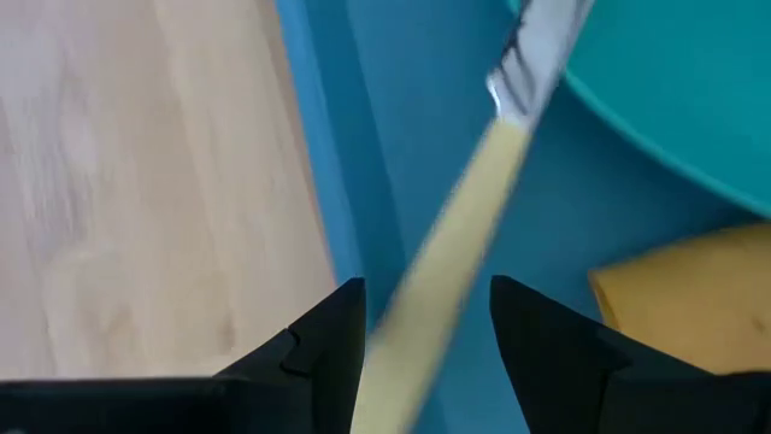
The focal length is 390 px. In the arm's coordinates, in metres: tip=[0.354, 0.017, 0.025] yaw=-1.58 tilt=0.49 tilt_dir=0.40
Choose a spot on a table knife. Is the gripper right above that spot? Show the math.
Table knife: at (464, 229)
Where the gripper would land: (424, 289)
Gap right in the picture ≈ 0.011 m
Gap up in the picture ≈ 0.017 m
Picture right, in the arm's axes = (cos(yaw), sin(yaw)) = (cos(-1.58), sin(-1.58)) = (-0.009, -1.000)
Picture up, in the arm's axes = (-sin(yaw), cos(yaw)) = (1.000, -0.009)
Move = gap right * picture right + gap up * picture up = 0.011 * (-0.009, -1.000) + 0.017 * (1.000, -0.009) = (0.017, -0.011) m
Goal = tip + move = (0.354, 0.017) + (0.017, -0.011) = (0.371, 0.006) m
Length of the move = sqrt(0.017^2 + (-0.011)^2) = 0.02025 m
Lined up (within 0.02 m)? 0.02025 >= 0.02, so no
